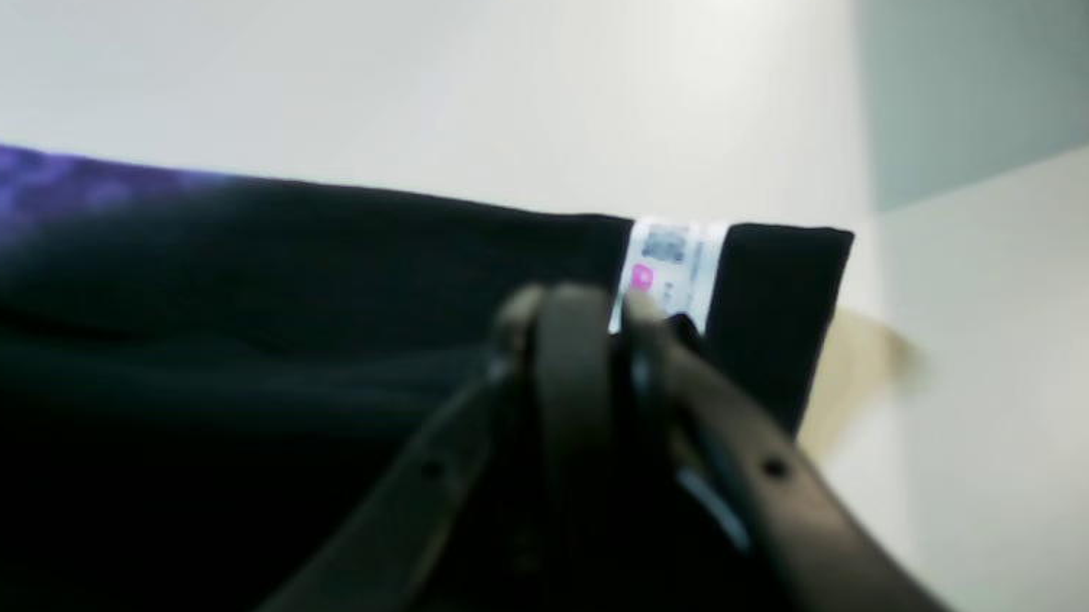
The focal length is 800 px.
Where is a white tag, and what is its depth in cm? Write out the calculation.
Location: (674, 246)
Edges: (623, 267), (714, 287)
Span in pixels = sqrt((714 - 623)^2 + (287 - 267)^2) = 93 px
Real span ≈ 3.1 cm
Depth = focal length * real span / span in pixels = 800 * 3.1 / 93 = 26.7 cm
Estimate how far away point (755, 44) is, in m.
0.343
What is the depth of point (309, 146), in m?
0.284
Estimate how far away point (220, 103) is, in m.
0.286
